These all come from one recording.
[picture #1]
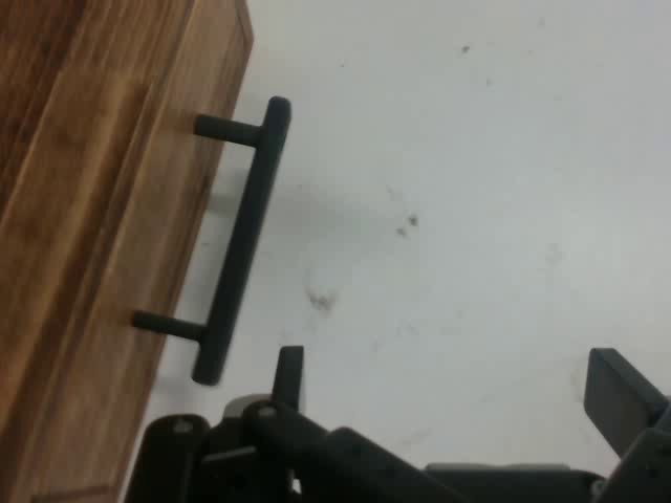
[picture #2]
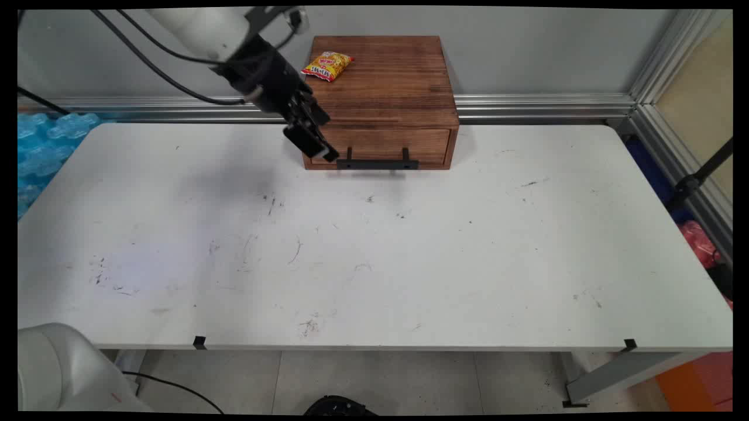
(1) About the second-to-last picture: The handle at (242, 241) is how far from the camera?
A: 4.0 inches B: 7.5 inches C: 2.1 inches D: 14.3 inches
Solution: D
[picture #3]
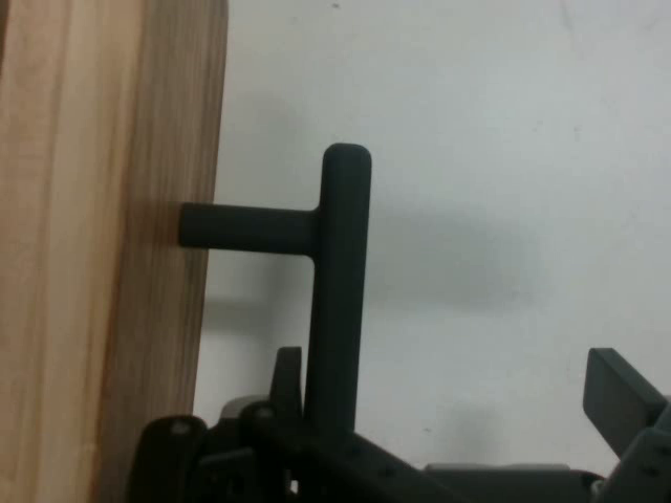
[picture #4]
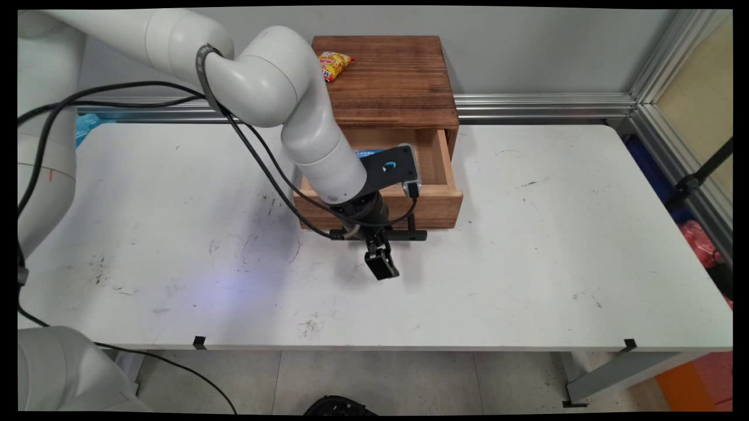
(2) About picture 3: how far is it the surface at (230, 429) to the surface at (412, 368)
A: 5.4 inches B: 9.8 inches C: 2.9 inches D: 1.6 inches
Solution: A
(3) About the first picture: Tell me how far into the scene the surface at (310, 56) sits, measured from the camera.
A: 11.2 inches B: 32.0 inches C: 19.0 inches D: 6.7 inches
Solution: C
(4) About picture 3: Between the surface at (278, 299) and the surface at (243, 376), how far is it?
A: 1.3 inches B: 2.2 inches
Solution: A
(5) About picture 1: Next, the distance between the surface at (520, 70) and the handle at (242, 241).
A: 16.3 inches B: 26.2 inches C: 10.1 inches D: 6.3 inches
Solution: C
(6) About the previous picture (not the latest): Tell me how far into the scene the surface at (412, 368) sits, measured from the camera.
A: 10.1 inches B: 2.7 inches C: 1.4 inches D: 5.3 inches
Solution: A
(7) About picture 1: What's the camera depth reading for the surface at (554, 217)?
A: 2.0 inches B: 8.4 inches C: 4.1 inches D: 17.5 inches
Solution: D
